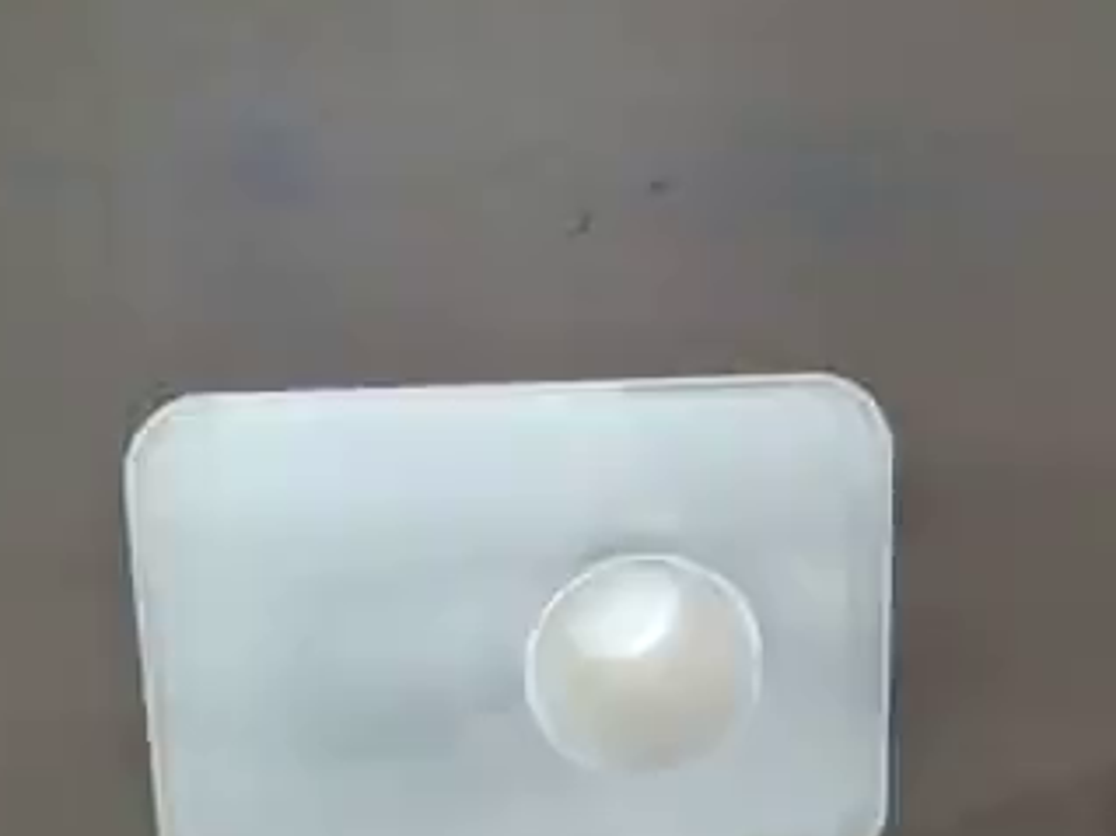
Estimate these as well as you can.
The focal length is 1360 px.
Q: Wider than 7 cm? I mean the cup. True or false?
A: true
Q: Find the distance between the mat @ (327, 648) and the cup @ (641, 655). Report lengths in cm.
A: ~12.9 cm
